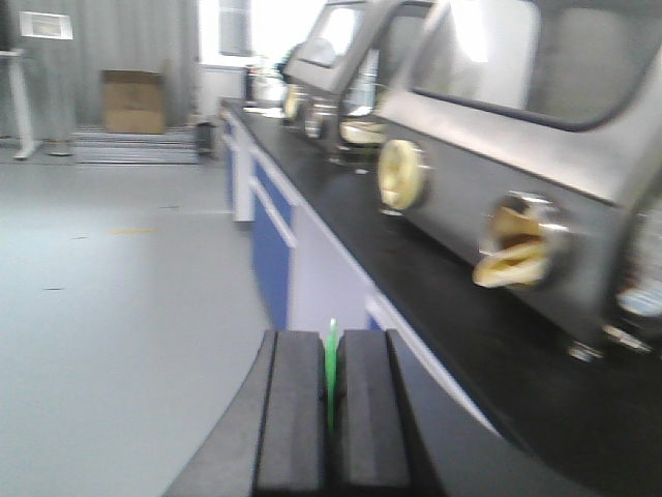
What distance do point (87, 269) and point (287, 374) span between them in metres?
2.59

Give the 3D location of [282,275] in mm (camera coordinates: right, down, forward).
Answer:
(-160, 149, 1772)

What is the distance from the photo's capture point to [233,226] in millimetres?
3108

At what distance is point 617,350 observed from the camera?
74.3 cm

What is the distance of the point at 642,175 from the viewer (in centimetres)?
61.5

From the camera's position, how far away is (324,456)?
3.14 inches

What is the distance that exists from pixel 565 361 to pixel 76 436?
134.2 centimetres

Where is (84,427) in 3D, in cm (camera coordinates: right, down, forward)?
(-70.5, 56.0, 149.1)

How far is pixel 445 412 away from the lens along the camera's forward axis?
0.289 feet

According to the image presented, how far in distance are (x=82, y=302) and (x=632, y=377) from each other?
204.3cm

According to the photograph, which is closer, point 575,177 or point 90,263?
point 575,177

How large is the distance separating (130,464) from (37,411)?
38.2 centimetres

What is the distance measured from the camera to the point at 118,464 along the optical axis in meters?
1.38

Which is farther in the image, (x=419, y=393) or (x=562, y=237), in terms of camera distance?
(x=562, y=237)

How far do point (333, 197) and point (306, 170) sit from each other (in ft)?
0.94

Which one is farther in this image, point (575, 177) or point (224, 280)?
point (224, 280)

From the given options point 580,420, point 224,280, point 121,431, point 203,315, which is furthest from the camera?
point 224,280

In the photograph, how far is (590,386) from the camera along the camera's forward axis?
25.84 inches

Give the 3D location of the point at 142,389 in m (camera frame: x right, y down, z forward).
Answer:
(-0.602, 0.506, 1.663)

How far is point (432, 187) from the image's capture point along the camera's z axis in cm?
101.4

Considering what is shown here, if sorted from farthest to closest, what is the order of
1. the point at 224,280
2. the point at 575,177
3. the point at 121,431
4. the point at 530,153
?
the point at 224,280, the point at 121,431, the point at 530,153, the point at 575,177

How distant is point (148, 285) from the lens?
233.0cm

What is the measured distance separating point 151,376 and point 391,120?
119.6 cm
